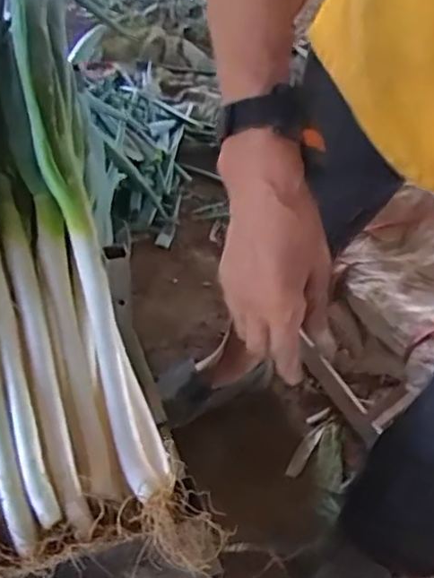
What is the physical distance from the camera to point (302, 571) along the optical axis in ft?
2.739

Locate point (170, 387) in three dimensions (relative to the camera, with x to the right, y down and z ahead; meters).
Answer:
(-0.083, 0.178, 1.058)

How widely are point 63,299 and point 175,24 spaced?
1.872 meters

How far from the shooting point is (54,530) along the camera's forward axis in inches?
18.41

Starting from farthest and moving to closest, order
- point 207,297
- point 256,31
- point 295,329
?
point 207,297 > point 295,329 > point 256,31

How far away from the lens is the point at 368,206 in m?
0.766

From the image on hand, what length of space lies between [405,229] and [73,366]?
690mm

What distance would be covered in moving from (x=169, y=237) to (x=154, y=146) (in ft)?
0.915

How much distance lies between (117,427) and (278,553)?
431mm

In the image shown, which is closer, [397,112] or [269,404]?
[397,112]

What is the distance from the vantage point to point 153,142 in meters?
1.602

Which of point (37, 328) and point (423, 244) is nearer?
point (37, 328)

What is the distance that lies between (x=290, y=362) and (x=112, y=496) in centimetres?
19.8

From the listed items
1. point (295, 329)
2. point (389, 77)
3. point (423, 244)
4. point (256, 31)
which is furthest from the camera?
point (423, 244)

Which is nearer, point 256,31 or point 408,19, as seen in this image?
point 256,31

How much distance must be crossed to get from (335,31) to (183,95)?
4.519 feet

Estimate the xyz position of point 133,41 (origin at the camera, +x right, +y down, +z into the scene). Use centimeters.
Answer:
(-27.9, -79.9, 204.4)

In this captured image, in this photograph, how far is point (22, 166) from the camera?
0.681 metres

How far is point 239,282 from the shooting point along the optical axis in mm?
477

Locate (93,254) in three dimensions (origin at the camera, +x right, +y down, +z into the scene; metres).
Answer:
(-0.131, -0.035, 0.635)

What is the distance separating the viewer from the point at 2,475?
19.00 inches

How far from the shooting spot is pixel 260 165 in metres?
0.450

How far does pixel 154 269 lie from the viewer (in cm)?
135.6
